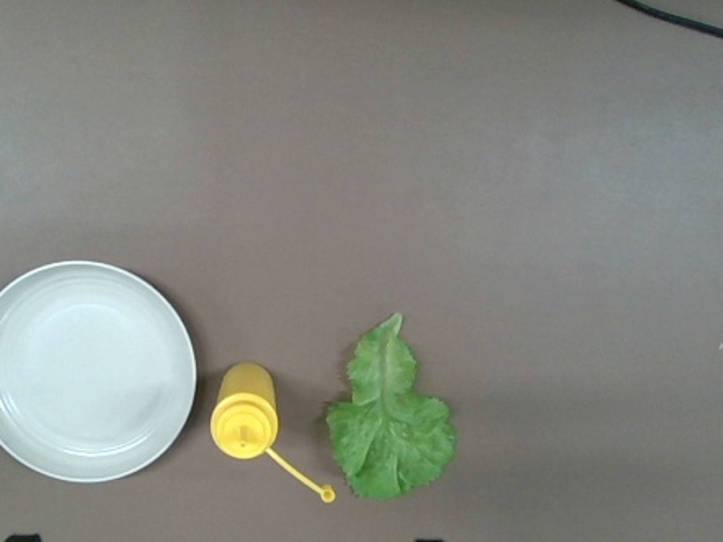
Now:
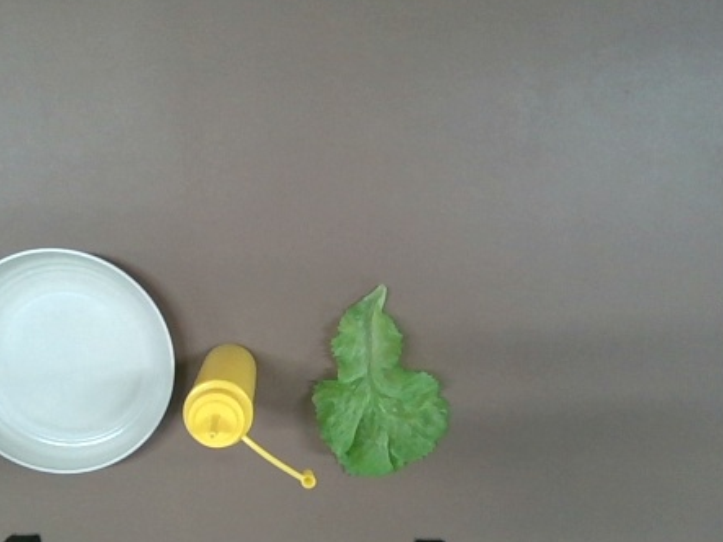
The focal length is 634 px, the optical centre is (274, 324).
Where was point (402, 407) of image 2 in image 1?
[411, 432]
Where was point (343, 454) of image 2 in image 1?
[353, 475]
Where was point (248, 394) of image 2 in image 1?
[274, 408]
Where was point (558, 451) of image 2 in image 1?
[560, 482]
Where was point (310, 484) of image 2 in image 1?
[329, 497]
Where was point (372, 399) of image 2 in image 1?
[384, 422]
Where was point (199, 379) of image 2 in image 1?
[224, 393]
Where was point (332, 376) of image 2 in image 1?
[346, 398]
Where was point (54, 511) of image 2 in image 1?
[68, 520]
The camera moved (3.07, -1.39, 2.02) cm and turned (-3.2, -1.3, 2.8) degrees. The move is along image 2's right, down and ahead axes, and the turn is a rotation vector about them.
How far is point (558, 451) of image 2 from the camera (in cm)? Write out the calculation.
Match in image 1: (560, 482)
Lens distortion: small
Corrected for the turn = (560, 482) rotated by (3.2, 1.3, -2.8) degrees = (581, 432)
Shift in x = 581 - 558 = 23 px
Pixels from centre = 581 - 274 = 307 px
Depth = (focal length · move right - pixels from centre · move ahead) / shift = (634 · 3.07 - 307 · 2.02) / 23 = (1946.38 - 620.14) / 23 = 1326.24 / 23 = 57.7 cm
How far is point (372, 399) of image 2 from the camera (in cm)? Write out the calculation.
Match in image 1: (384, 422)
Lens distortion: small
Corrected for the turn = (384, 422) rotated by (3.2, 1.3, -2.8) degrees = (402, 381)
Shift in x = 402 - 372 = 30 px
Pixels from centre = 402 - 274 = 128 px
Depth = (focal length · move right - pixels from centre · move ahead) / shift = (634 · 3.07 - 128 · 2.02) / 30 = (1946.38 - 258.56) / 30 = 1687.82 / 30 = 56.3 cm
